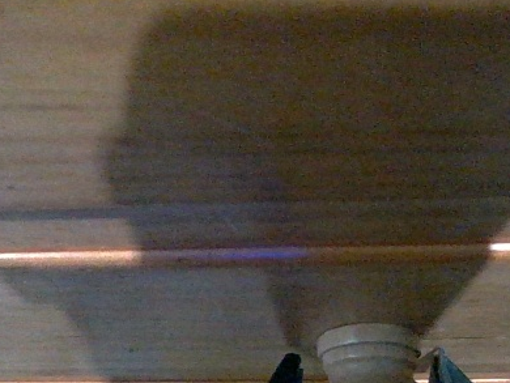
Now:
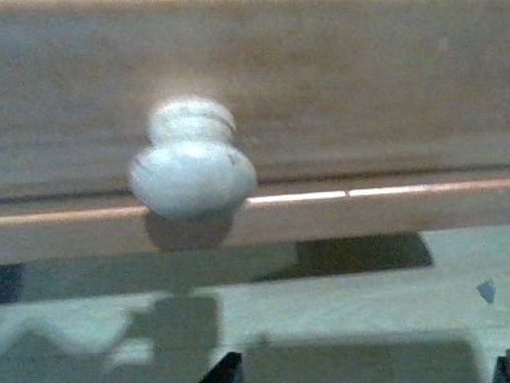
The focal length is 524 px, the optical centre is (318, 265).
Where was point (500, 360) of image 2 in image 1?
on the gripper
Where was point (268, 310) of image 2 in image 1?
out of view
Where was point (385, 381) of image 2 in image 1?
out of view
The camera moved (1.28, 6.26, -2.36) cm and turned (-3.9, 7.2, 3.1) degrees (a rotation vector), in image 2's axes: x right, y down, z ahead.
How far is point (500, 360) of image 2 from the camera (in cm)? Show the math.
Same point in image 1: it moves with the camera, so can't triangulate
Depth by eye: about 10.5 cm
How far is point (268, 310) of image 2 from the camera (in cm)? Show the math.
Same point in image 1: out of view, so can't triangulate
Depth by eye: about 49.4 cm
